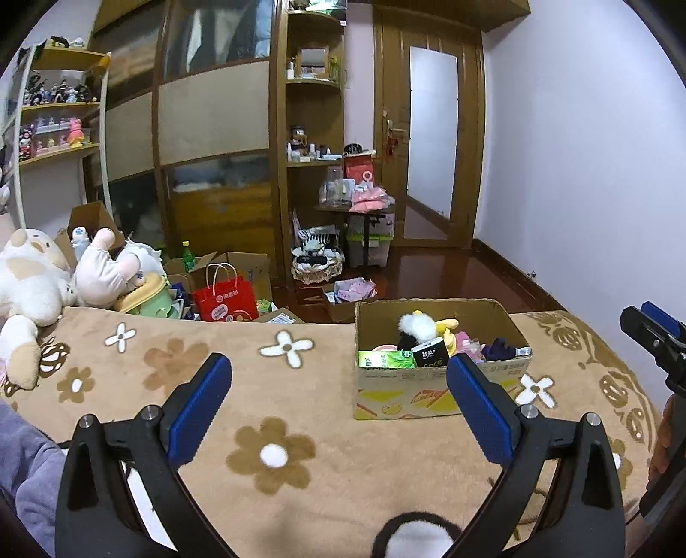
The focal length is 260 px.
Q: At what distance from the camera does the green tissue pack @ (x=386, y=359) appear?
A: 32.3 centimetres
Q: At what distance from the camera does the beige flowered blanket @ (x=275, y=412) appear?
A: 33.9 centimetres
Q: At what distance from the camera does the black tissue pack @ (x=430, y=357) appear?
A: 32.9 centimetres
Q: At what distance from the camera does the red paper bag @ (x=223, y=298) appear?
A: 93.4 centimetres
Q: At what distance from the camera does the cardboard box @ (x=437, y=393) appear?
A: 29.8 centimetres
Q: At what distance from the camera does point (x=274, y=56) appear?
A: 90.8 centimetres
